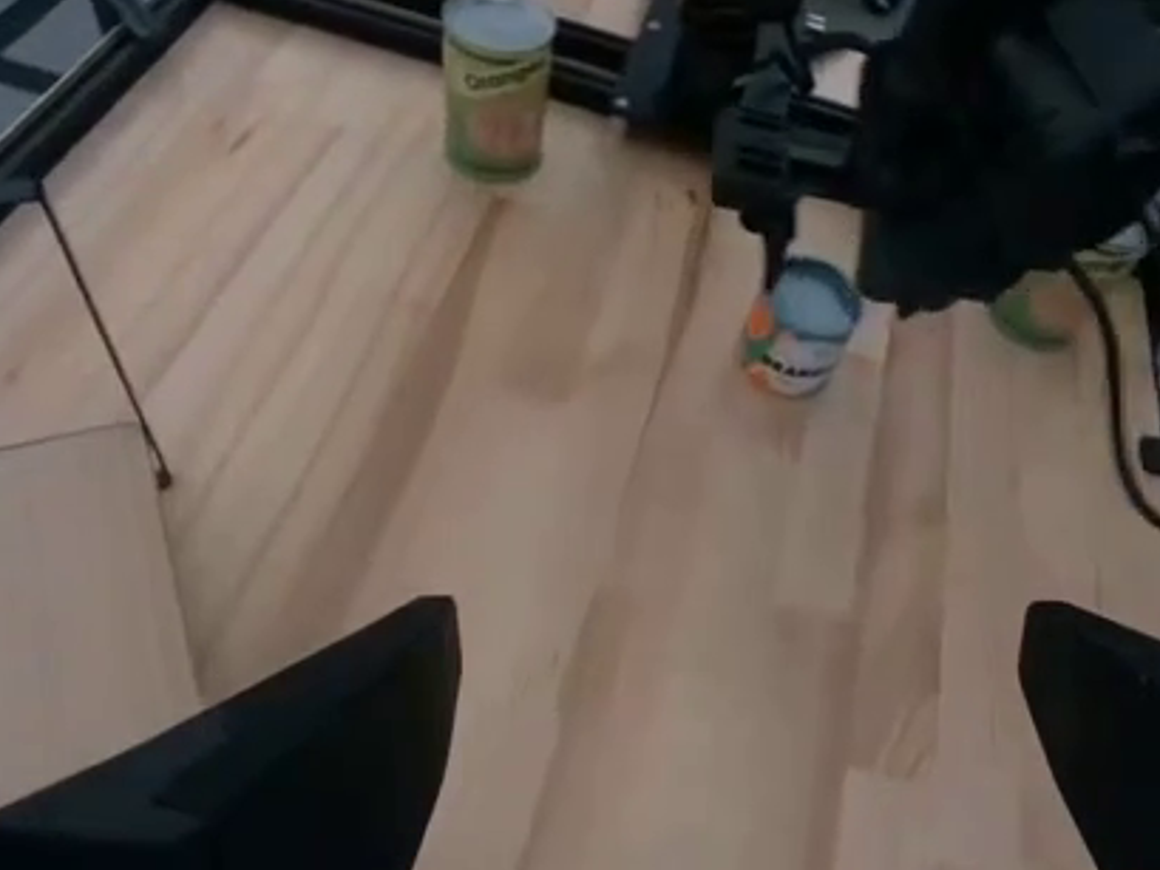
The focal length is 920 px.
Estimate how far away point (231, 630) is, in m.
0.424
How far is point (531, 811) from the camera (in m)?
0.408
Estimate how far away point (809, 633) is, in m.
0.484
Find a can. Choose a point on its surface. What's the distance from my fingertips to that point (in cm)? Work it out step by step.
Where the fingertips would meet: pixel (757, 651), depth ≈ 11.0 cm
Can: pixel (500, 24), depth ≈ 55.3 cm
Ahead = object depth - fingertip depth = 55.3 - 11.0 = 44.3 cm
Right of the fingertips ≈ -11.4 cm
Down from the fingertips ≈ -30.2 cm
Straight-line distance = sqrt(ahead^2 + right^2 + down^2) = sqrt(44.3^2 + (-11.4)^2 + (-30.2)^2) = 54.8 cm
